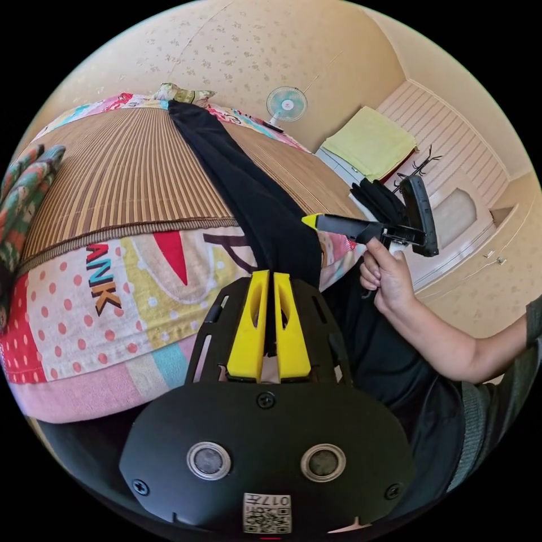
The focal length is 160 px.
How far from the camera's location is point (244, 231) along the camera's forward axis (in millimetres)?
231

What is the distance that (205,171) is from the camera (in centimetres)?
27.3
